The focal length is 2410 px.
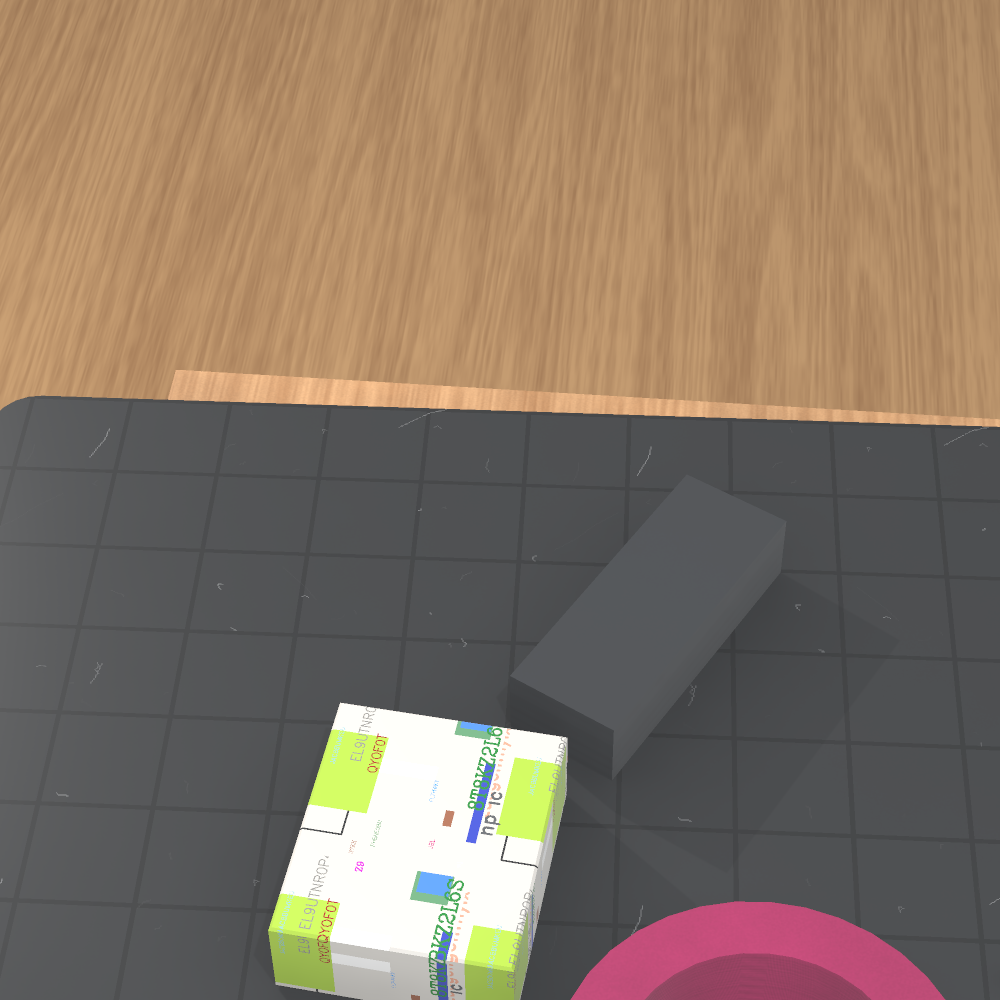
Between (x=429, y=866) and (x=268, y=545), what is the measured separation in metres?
0.164

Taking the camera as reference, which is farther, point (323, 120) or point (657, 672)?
point (323, 120)

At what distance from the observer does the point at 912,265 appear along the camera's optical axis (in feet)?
6.513

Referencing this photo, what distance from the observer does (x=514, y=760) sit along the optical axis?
0.706 meters

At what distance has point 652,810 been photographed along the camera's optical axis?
2.391ft

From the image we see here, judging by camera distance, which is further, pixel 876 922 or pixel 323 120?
pixel 323 120

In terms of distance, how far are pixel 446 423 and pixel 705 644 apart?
0.140 m

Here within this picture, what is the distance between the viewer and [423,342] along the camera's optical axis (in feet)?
6.321

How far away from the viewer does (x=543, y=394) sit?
33.65 inches

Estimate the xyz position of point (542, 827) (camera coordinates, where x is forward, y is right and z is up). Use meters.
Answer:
(0.689, 0.012, -0.094)

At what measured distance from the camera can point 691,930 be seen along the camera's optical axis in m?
0.642

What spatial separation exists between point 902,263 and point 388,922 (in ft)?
4.606

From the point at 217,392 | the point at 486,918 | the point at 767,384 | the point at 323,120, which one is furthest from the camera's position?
the point at 323,120

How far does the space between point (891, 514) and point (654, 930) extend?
222 mm

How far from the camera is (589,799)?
28.81 inches

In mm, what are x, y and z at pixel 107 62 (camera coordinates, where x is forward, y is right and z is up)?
(2189, -357, 398)

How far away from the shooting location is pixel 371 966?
67.0cm
